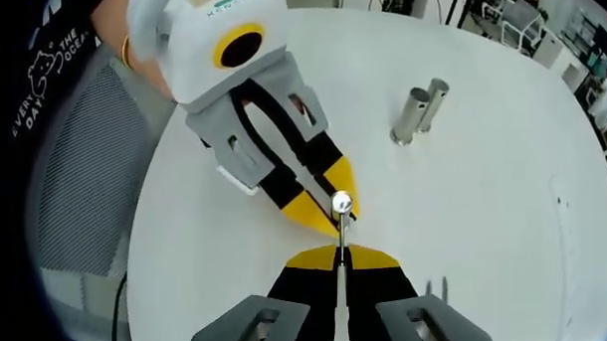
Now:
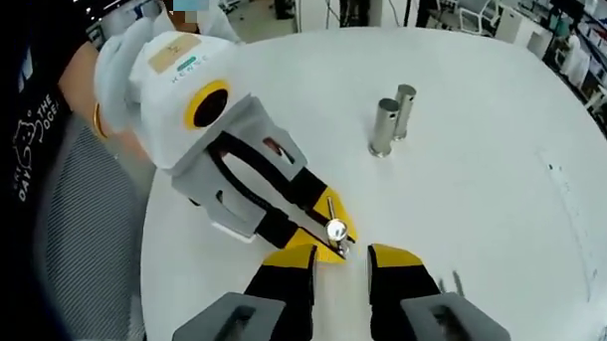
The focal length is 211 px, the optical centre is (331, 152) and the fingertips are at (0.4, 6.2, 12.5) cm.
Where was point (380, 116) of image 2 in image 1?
[409, 104]
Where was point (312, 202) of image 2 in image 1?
[324, 168]
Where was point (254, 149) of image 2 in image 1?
[277, 102]
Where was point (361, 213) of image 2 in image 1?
[370, 193]
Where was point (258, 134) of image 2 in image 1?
[284, 88]
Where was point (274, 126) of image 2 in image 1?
[302, 84]
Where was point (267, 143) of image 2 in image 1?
[291, 99]
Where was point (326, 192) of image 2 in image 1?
[340, 161]
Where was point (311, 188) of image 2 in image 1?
[326, 154]
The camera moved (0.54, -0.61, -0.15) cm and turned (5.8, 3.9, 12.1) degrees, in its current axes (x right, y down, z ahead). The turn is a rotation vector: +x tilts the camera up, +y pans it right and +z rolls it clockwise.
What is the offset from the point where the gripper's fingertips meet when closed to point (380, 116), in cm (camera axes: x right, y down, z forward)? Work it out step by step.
In image 1: (409, 104)
Lens distortion: small
Without the rotation = (409, 104) rotated by (-5.8, -3.9, -12.1) degrees = (383, 114)
Disparity in x = 383 - 380 = 3 px, too small to triangulate
Depth by eye ≈ 18.4 cm
Right of the camera = (x - centre x) * depth / focal length = (380 - 331) * 18.4 / 211 = 4.3 cm
Down from the camera = (y - centre y) * depth / focal length = (116 - 152) * 18.4 / 211 = -3.1 cm
From the fingertips = (right, down, depth) - fingertips = (4.3, -3.1, 18.4) - (0.4, 6.2, 12.5) = (3.9, -9.3, 5.9) cm
Between the fingers? no
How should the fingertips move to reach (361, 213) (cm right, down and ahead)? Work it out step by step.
In image 1: (370, 193)
Lens distortion: small
Without the rotation = (370, 193) rotated by (-5.8, -3.9, -12.1) degrees = (366, 207)
Disparity in y = 207 - 213 = -6 px, too small to triangulate
Depth by eye ≈ 18.7 cm
Right of the camera ≈ 2.8 cm
Down from the camera ≈ 5.6 cm
From the fingertips = (right, down, depth) - fingertips = (2.8, 5.6, 18.7) - (0.4, 6.2, 12.5) = (2.4, -0.6, 6.2) cm
Between the fingers? no
